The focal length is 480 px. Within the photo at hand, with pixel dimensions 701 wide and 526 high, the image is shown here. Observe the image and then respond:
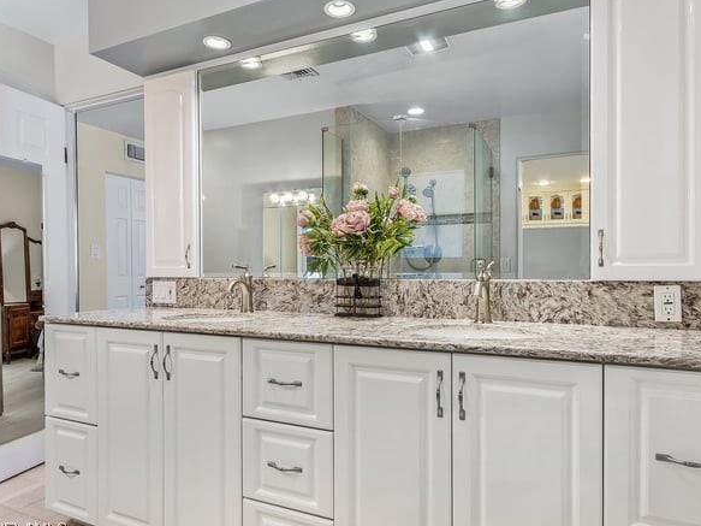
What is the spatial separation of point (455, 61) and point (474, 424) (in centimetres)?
151

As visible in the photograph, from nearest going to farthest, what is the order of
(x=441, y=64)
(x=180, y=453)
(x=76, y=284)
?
1. (x=180, y=453)
2. (x=441, y=64)
3. (x=76, y=284)

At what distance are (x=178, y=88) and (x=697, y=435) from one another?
8.46 ft

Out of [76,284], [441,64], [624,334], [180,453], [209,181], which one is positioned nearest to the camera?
[624,334]

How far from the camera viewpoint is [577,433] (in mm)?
1172

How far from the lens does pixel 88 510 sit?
1988mm

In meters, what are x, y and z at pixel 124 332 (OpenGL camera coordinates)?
(-0.89, -0.27, -1.89)

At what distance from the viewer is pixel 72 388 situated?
2.04 metres

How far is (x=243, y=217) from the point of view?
8.44 ft

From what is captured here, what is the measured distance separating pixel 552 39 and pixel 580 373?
52.8 inches

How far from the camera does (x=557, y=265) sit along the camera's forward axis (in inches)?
71.7

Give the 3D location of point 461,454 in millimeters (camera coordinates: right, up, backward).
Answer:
(299, -516, -1294)

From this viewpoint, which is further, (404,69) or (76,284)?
(76,284)

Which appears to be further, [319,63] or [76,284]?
[76,284]

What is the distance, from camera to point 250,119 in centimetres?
256

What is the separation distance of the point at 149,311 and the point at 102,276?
2034 mm

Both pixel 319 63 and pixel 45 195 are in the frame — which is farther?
pixel 45 195

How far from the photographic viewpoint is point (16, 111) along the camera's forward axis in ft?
8.99

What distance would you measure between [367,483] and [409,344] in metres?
0.44

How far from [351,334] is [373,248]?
1.88ft

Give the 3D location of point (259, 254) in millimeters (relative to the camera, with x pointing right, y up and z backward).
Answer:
(-481, 45, -2529)

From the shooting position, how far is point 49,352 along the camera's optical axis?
6.86ft

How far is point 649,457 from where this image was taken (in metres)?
1.11
